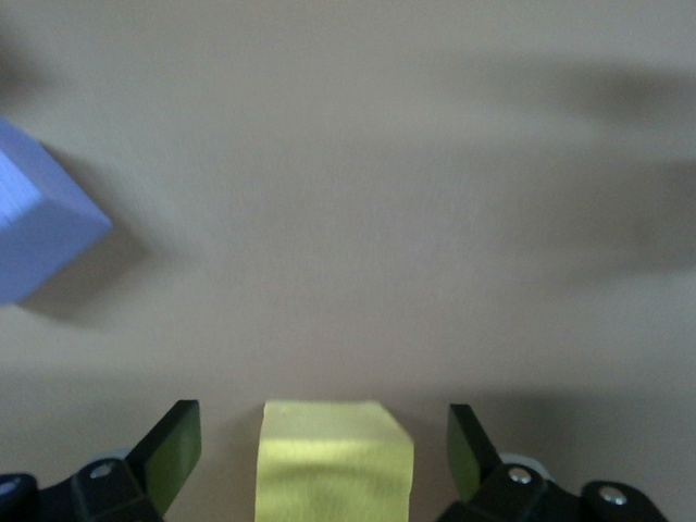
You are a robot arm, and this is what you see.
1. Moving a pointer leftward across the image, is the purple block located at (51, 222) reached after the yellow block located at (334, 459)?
yes
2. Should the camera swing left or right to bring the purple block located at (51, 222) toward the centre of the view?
left
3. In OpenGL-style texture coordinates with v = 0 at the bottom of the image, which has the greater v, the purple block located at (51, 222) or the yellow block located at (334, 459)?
the purple block
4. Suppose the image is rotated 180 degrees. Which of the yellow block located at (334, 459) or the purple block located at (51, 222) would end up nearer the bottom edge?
the purple block
